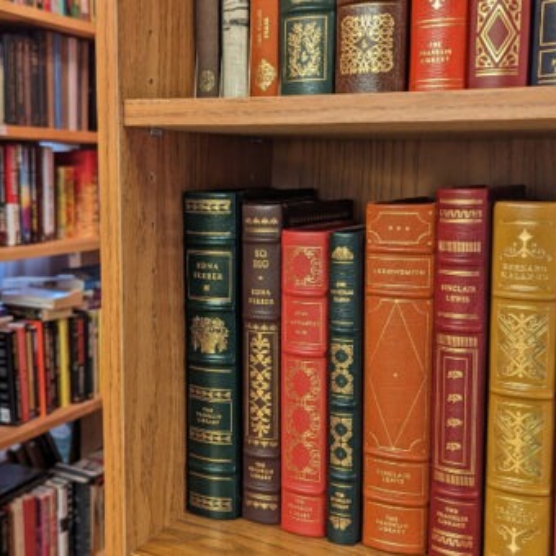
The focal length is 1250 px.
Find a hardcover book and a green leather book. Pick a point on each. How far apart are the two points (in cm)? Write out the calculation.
Hardcover book: at (267, 342), depth ≈ 90.6 cm
Green leather book: at (345, 383), depth ≈ 88.0 cm
Difference in the image plane ≈ 6.1 cm
Depth difference = 90.6 - 88.0 = 2.6 cm
Total distance = sqrt(difference in the image plane^2 + depth difference^2) = sqrt(6.1^2 + 2.6^2) = 6.6 cm
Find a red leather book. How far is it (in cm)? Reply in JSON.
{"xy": [303, 376], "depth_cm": 89.4}
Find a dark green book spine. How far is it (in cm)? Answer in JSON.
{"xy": [213, 352], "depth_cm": 91.8}
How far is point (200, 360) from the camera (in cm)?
92.4
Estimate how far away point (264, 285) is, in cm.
89.9
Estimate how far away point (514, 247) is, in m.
0.816
